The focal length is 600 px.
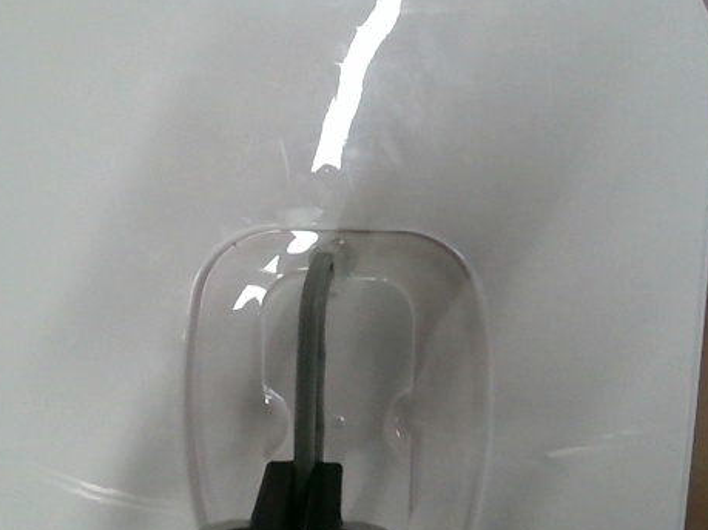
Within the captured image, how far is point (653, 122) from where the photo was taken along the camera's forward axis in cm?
18.3

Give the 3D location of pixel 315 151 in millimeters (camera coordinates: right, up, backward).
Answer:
(-12, 34, -181)

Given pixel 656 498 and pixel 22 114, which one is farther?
pixel 656 498

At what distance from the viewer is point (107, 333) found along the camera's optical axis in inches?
7.21

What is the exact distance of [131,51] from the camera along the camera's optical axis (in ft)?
0.569

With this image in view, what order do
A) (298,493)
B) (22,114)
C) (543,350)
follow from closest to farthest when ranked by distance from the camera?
(298,493), (22,114), (543,350)

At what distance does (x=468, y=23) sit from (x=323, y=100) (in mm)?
48

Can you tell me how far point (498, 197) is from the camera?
0.186 metres

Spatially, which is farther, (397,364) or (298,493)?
(397,364)

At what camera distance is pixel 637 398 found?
195 millimetres

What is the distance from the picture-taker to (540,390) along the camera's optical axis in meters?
0.194

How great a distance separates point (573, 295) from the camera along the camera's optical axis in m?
0.191

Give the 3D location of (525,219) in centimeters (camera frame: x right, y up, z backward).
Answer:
(5.3, 1.4, -18.7)

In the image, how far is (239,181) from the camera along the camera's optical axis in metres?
0.182

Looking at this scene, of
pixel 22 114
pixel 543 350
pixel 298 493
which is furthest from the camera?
pixel 543 350

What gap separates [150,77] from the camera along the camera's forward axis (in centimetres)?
17.6

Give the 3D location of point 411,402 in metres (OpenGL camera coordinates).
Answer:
(0.019, -0.045, -0.196)

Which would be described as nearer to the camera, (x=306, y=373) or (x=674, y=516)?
(x=306, y=373)

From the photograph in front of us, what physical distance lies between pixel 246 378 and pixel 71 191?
7.8cm

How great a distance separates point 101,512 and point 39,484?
21 mm

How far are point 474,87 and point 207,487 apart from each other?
15.3cm

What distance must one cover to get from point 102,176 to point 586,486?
0.602 feet

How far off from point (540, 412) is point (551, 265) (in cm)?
4.8
